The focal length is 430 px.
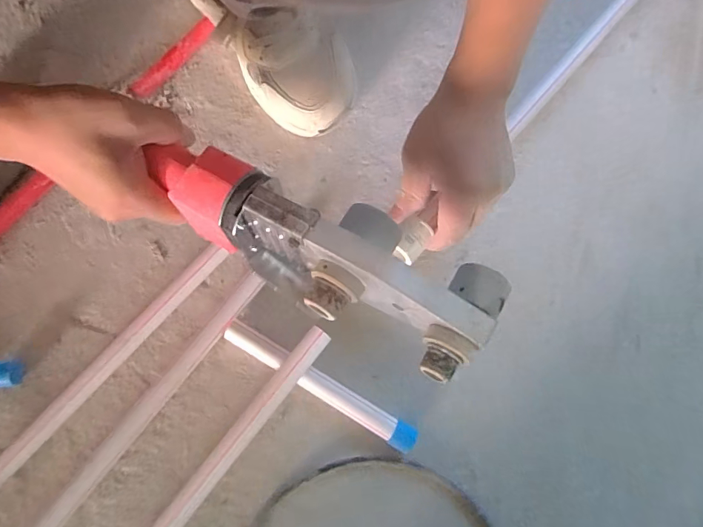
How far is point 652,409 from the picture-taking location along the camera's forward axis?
1.365 feet

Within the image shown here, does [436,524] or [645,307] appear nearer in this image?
[436,524]

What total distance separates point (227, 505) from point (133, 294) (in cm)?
21.8

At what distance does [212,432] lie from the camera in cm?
38.8

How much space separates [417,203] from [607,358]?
24.7 centimetres

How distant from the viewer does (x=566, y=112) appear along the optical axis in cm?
48.8

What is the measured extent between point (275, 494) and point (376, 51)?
1.584 ft

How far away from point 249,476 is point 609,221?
0.442 metres

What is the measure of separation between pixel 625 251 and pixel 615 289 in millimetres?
43

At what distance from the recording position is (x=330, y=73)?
0.435 metres

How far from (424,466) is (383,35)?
0.471 meters

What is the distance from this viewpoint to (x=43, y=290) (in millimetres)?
417

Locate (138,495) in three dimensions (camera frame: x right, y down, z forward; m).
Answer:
(-0.193, 0.209, 0.373)

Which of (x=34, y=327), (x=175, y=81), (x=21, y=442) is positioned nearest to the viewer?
(x=21, y=442)

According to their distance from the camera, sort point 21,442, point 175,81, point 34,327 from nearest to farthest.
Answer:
1. point 21,442
2. point 34,327
3. point 175,81

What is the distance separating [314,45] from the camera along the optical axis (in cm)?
43.0

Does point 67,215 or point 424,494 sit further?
point 67,215

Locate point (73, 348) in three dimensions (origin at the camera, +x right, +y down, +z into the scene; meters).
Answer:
(-0.273, 0.083, 0.402)

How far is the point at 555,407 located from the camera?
0.418m

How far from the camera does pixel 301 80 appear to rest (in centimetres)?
41.8

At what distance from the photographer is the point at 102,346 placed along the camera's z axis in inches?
15.83

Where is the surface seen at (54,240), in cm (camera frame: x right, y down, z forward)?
(-31.1, -2.4, 42.8)

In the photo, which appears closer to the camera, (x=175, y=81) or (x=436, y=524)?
(x=436, y=524)
